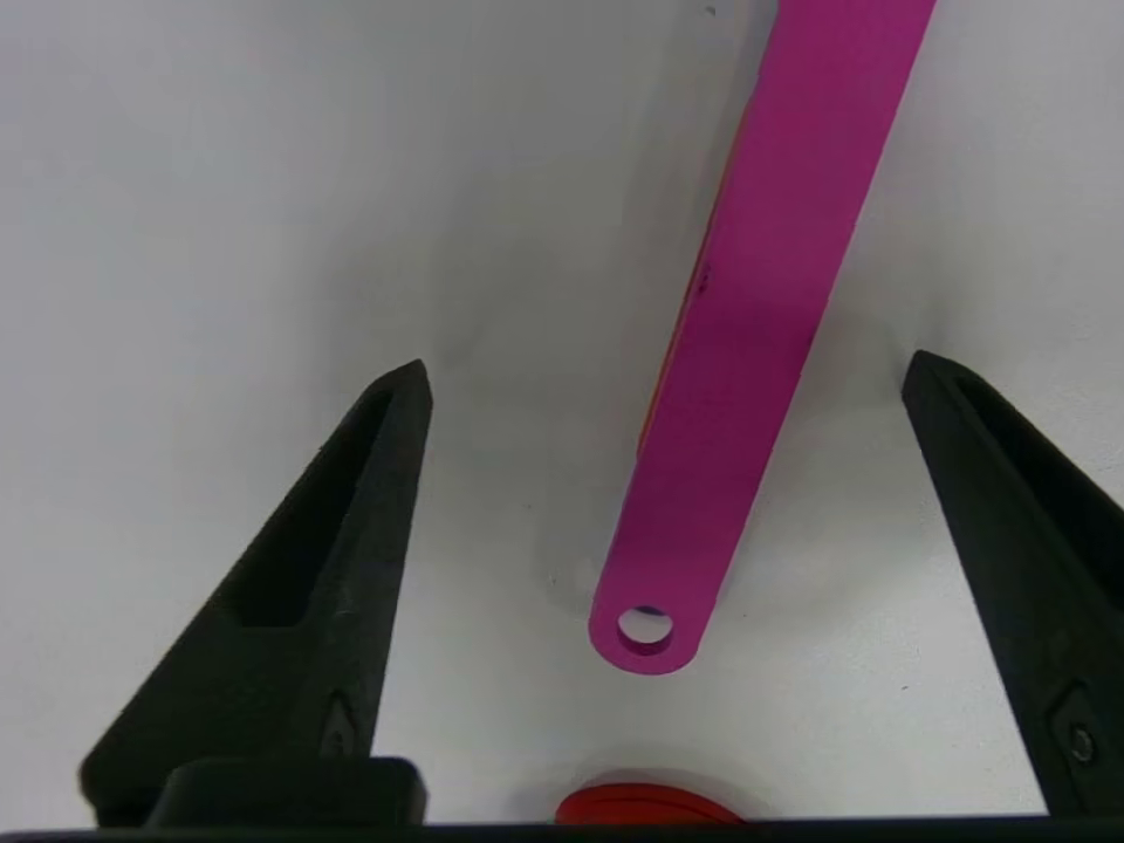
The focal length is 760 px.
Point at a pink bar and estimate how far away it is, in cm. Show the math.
Pixel: (745, 353)
Edges: (684, 301), (811, 346)
Size in pixels = sqrt((811 - 684)^2 + (346 - 301)^2) = 135 px
Physical size: about 2.1 cm
Distance from the camera = focal length * physical size / size in pixels = 760 * 2.1 / 135 = 11.8 cm
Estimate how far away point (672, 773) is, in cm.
15.2
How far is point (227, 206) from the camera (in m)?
0.127
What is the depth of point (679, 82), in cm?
11.6
